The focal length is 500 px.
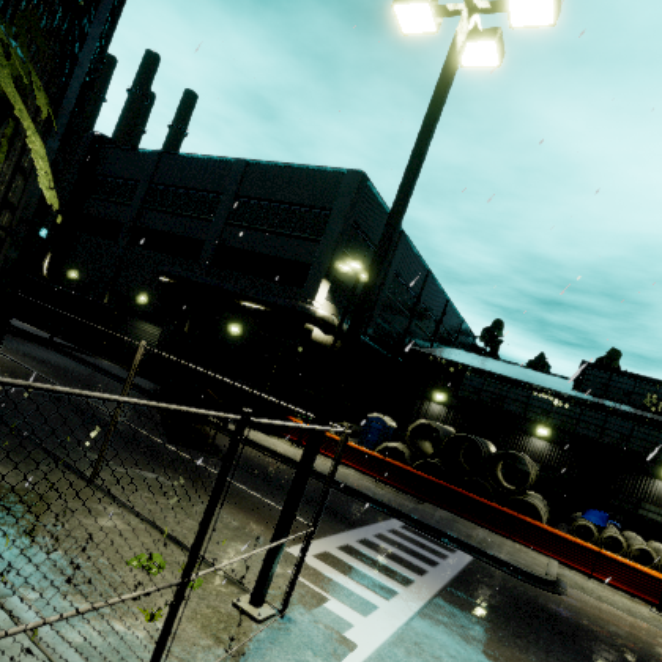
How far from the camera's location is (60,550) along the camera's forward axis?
6804mm

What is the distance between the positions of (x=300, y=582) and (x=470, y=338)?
5599cm

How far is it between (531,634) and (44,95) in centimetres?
1411

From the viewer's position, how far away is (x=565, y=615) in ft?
48.0

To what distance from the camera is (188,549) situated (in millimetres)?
8624

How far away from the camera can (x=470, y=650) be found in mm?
9631

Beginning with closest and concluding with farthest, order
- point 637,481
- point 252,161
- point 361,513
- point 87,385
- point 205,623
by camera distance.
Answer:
point 205,623 < point 361,513 < point 87,385 < point 637,481 < point 252,161

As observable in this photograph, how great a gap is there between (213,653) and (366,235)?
2710cm

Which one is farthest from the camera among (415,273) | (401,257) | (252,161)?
(415,273)

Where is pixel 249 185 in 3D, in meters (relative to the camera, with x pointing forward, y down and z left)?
(31.34, -8.98, 5.23)

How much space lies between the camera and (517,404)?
31.6 m

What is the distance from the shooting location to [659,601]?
1927 centimetres

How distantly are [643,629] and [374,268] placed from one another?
16.1 meters

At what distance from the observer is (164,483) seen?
11.9 meters

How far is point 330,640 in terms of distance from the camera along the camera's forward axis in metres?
7.59

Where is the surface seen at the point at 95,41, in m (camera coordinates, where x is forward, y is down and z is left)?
(6.97, -4.10, 3.38)

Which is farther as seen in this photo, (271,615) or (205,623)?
(271,615)

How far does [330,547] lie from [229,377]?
1046cm

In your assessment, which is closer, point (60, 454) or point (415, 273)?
point (60, 454)

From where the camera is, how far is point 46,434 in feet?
38.9

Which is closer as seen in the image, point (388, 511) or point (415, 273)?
point (388, 511)

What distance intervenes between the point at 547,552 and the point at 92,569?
19.7 meters

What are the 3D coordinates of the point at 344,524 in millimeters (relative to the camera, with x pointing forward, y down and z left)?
(15044, 5818, -316)
